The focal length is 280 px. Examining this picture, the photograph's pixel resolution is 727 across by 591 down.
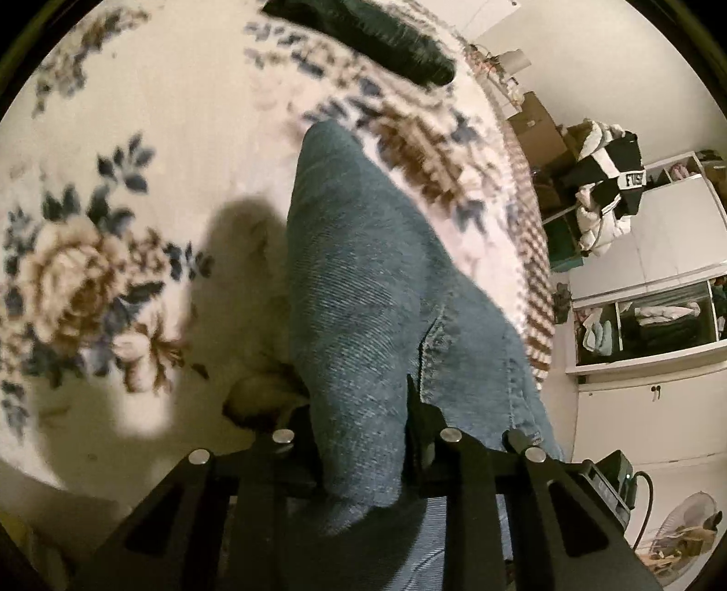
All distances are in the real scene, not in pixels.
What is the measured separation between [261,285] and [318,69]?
292mm

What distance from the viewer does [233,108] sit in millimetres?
207

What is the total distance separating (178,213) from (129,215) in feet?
0.148

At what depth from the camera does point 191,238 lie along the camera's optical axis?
191 mm

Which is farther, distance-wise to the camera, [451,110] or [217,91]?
[451,110]

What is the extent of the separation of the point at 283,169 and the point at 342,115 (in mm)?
115

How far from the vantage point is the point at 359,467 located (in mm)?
70

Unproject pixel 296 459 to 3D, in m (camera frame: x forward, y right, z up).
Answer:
(0.073, -0.020, -0.049)

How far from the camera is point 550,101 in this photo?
53.69 inches

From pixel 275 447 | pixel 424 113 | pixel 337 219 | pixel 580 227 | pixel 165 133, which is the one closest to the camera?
pixel 275 447

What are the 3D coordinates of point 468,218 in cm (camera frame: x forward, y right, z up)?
(36.7, 14.8, 11.0)

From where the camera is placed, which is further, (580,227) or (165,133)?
(580,227)

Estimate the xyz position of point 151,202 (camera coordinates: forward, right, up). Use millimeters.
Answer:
(171, -170, 78)

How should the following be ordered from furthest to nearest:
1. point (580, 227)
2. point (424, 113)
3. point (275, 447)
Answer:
point (580, 227) > point (424, 113) > point (275, 447)

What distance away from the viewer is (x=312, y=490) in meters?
0.066

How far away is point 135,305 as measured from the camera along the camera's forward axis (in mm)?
162

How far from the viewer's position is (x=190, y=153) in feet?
0.614

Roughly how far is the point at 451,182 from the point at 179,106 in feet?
1.143

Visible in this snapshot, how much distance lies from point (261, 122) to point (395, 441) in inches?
10.99

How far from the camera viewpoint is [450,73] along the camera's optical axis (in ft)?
1.296

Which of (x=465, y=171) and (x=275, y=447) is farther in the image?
(x=465, y=171)

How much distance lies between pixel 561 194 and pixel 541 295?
1.650 m

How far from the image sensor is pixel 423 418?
0.087m
